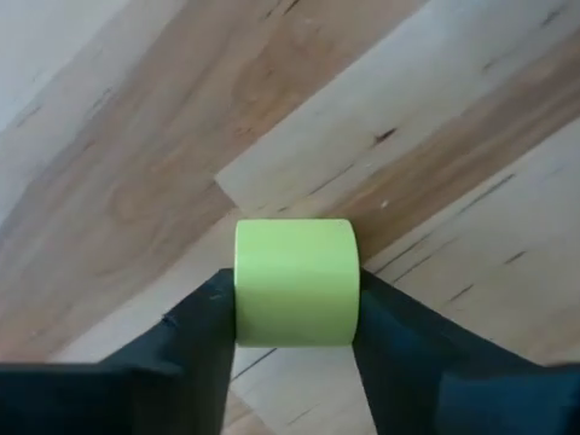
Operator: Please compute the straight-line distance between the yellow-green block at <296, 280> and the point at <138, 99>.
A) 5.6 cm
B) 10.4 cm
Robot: A
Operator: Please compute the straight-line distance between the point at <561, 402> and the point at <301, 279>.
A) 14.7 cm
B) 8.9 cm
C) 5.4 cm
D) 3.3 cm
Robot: C
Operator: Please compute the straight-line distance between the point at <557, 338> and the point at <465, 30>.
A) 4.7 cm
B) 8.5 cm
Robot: B
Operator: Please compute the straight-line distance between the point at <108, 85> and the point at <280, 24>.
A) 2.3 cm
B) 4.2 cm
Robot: B
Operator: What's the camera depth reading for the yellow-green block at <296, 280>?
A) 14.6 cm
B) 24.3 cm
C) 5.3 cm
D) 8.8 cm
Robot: D
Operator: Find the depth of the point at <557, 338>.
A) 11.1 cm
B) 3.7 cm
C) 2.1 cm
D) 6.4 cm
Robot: A
